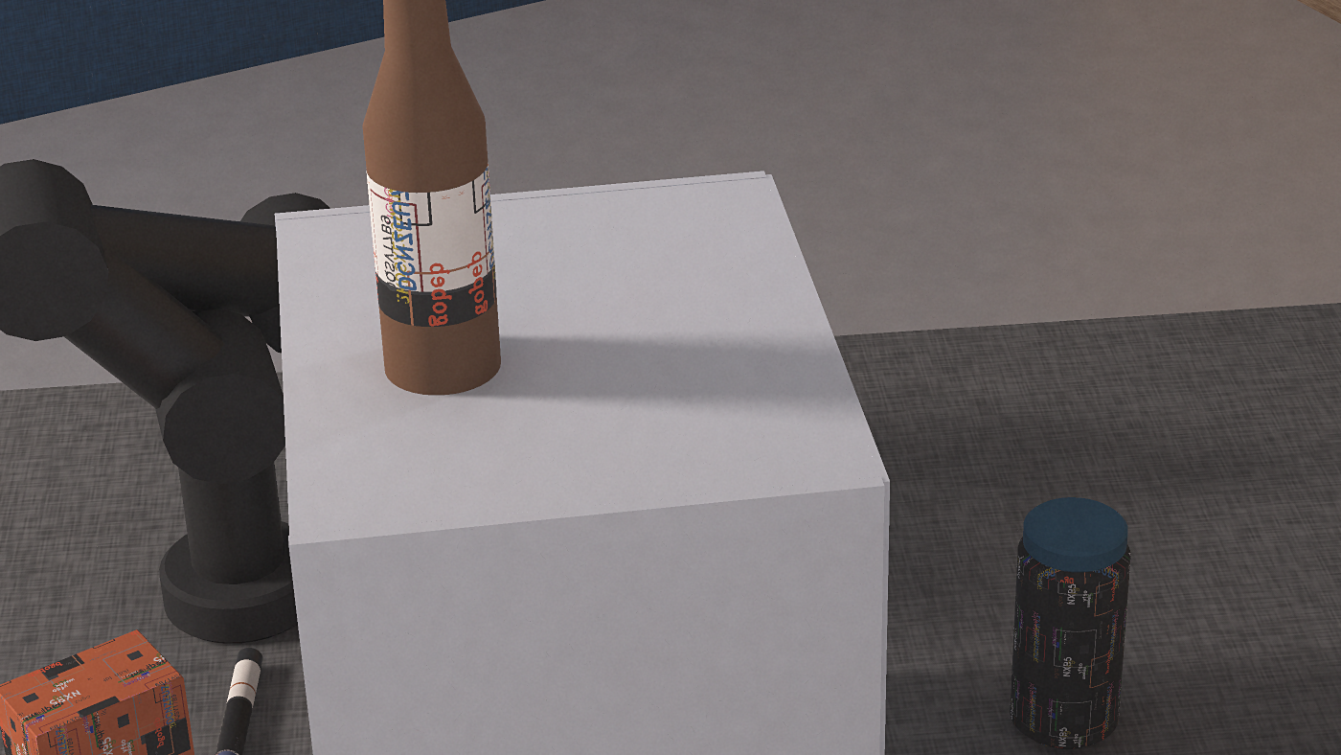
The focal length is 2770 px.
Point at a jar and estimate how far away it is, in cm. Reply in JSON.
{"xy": [1070, 623], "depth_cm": 166.7}
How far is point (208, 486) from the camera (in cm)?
179.9
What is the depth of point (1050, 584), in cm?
165.8
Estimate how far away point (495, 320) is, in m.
1.41
